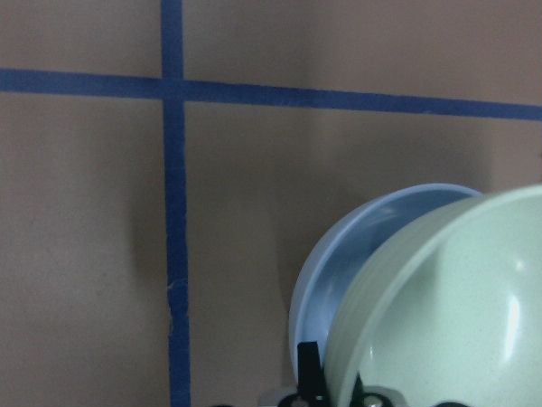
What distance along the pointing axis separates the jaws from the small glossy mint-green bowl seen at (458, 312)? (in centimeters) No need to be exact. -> approximately 1 cm
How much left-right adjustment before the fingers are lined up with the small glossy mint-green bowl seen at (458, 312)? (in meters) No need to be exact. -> right: 0.05 m
